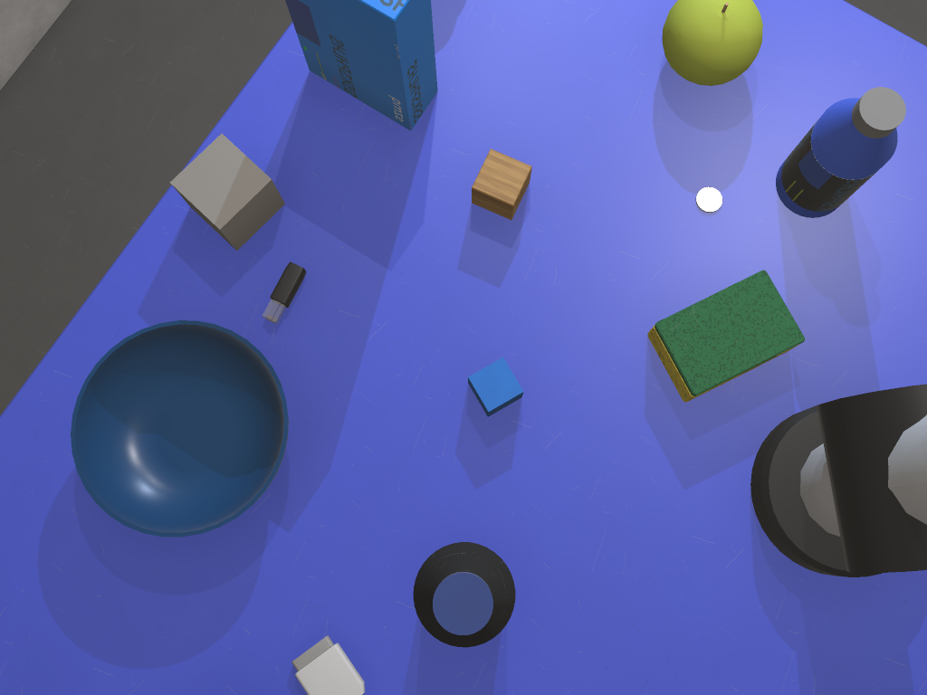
Prompt: The bowl near 179,428 is less than 100 cm from camera, true? Return a boolean.
Response: true

Prompt: Distance of the sponge near 725,336 relative to the bowl near 179,428, in cm? Tell me briefly.
Response: 40.7 cm or so.

Prompt: distance camera the plug near 328,671
Use cm. Tell me briefly.
Response: It's about 68.8 cm away.

Prompt: What's the depth of the cube near 228,192 in this frame, in cm? Tell me briefly.
Response: Approximately 71.4 cm.

Prompt: How far is the spot at pixel 14,381 from where the picture was taken, in cm? Tell me briefly.
Response: Somewhere near 168.1 cm.

Prompt: Depth to the sponge near 725,336, please. Use cm. Tell me briefly.
Response: Estimated at 70.7 cm.

Prompt: Tell me the distance between the plug near 328,671 and the cube near 228,192. Use cm. Tell me briefly.
Response: Best guess: 35.0 cm.

